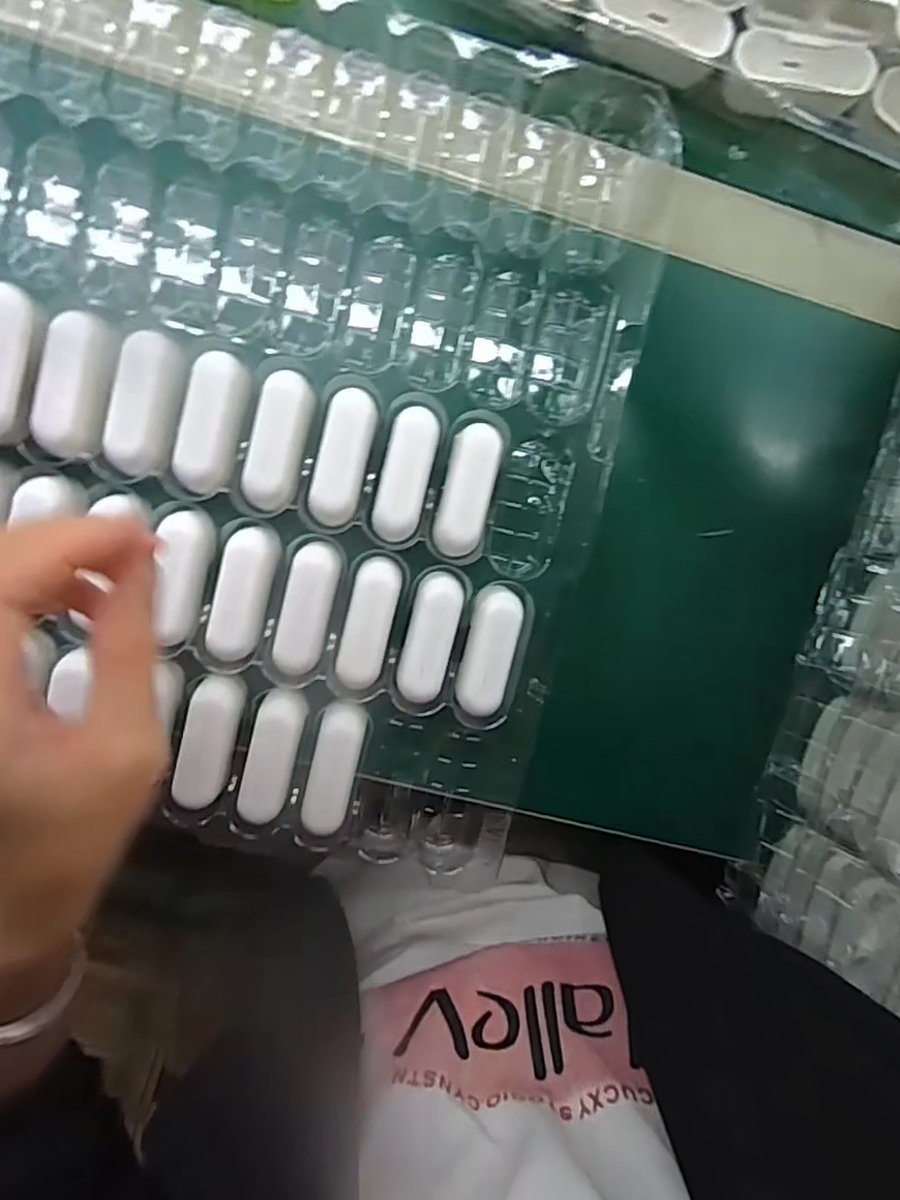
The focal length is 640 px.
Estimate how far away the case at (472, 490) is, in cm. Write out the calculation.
Opposite edges: (484, 421), (451, 558)
Physical size ≈ 6.9 cm
Size in the image = √((484 - 451)² + (558 - 421)²) = 141 px
Depth = focal length × physical size / size in the image = 640 × 6.9 / 141 = 31.3 cm
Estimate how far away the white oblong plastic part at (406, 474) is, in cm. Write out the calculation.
Opposite edges: (421, 405), (387, 542)
Physical size ≈ 6.9 cm
Size in the image = √((421 - 387)² + (542 - 405)²) = 141 px
Depth = focal length × physical size / size in the image = 640 × 6.9 / 141 = 31.3 cm
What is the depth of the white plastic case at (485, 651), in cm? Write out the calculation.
Opposite edges: (506, 587), (473, 718)
Physical size ≈ 6.8 cm
Size in the image = √((506 - 473)² + (718 - 587)²) = 135 px
Depth = focal length × physical size / size in the image = 640 × 6.8 / 135 = 32.2 cm
